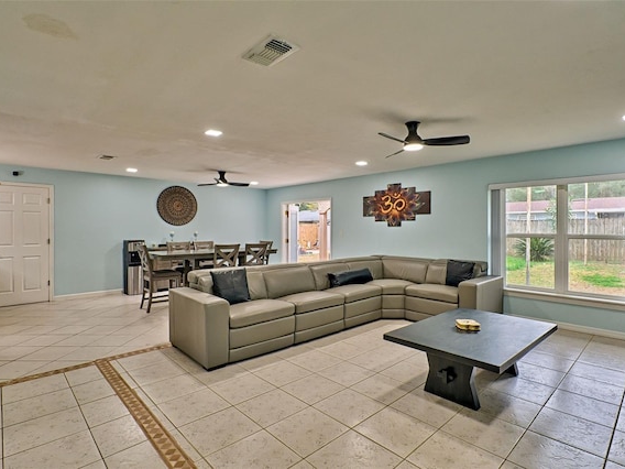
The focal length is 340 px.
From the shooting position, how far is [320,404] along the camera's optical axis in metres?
2.57

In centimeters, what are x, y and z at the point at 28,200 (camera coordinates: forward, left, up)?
(570, 491, 58)

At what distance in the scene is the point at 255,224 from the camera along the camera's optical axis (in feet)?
30.0

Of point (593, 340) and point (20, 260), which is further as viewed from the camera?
point (20, 260)

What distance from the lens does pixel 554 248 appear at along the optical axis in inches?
185

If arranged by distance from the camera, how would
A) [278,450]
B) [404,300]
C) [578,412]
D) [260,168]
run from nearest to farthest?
[278,450], [578,412], [404,300], [260,168]

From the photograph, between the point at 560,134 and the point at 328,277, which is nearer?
the point at 560,134

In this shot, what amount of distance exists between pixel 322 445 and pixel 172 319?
2366 millimetres

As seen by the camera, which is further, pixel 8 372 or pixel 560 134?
pixel 560 134

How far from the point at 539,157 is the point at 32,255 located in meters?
8.17

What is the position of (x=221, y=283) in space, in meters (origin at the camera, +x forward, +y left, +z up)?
(3.78, 1.03, -0.55)

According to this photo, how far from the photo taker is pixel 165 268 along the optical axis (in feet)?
18.4

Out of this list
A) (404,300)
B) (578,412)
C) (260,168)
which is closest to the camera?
(578,412)

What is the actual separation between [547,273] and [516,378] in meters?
2.36

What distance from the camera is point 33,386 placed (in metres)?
2.78

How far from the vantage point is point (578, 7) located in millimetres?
1664

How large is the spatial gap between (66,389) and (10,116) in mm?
2529

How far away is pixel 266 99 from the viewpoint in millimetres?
2787

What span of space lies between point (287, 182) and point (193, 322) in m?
4.93

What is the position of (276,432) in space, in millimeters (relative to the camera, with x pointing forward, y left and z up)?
(2216, 238, -1300)

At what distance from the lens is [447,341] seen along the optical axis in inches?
106

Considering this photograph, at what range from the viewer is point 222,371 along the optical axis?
3.14m

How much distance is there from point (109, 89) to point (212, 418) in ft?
8.39
